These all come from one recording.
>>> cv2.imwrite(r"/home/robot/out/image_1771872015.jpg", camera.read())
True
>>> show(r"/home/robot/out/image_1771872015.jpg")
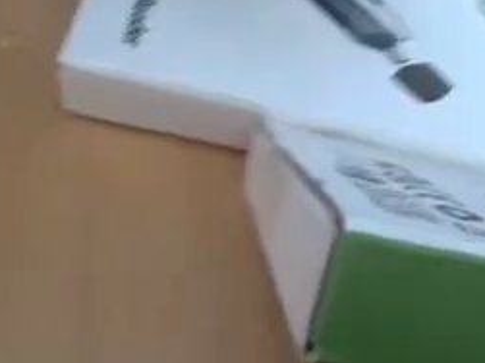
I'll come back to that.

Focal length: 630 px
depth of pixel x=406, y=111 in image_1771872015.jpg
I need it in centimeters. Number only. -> 15
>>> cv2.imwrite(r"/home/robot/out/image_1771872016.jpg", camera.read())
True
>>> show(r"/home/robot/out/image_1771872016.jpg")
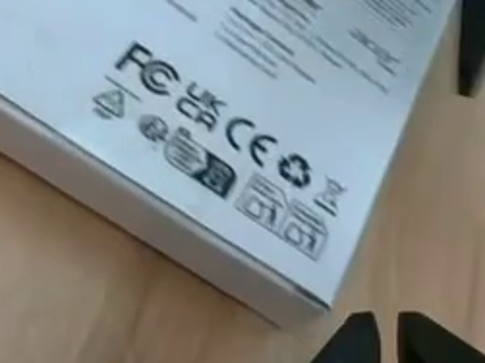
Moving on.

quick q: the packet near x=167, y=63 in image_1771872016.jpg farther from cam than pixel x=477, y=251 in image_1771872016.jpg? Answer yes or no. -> No.
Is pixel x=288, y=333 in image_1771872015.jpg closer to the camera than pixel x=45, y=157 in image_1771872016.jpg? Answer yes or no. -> No.
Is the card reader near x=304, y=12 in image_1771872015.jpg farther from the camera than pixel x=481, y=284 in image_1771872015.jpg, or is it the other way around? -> card reader near x=304, y=12 in image_1771872015.jpg
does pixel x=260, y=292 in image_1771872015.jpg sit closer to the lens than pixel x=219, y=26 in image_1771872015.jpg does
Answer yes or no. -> Yes.
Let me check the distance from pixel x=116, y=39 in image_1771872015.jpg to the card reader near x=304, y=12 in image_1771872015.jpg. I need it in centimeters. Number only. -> 5
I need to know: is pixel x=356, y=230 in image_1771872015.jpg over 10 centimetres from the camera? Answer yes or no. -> No.
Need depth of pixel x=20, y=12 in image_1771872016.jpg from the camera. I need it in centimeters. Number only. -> 11
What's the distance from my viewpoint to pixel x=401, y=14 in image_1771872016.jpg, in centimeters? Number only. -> 15
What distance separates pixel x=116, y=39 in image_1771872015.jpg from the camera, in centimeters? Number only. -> 14
